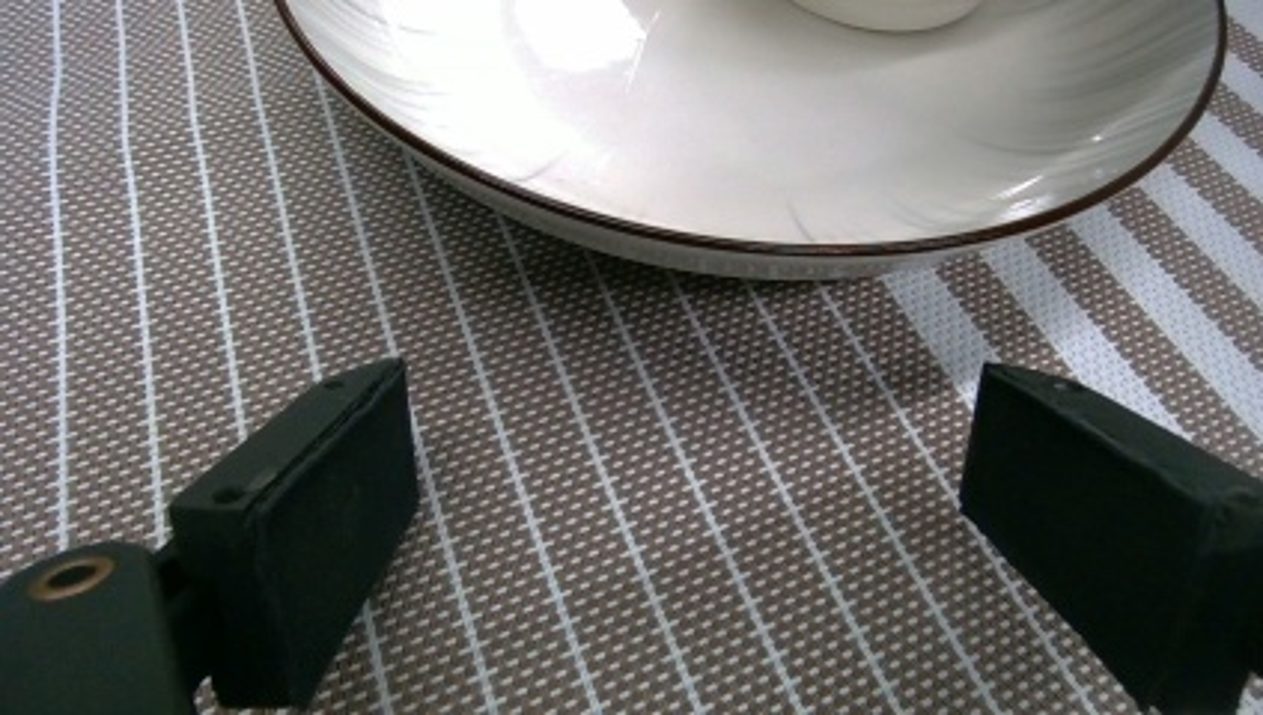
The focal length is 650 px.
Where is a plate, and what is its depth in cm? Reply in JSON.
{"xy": [716, 195], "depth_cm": 12.0}
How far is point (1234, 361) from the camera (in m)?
0.12
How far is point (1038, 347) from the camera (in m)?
0.12
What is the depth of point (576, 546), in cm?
9.6
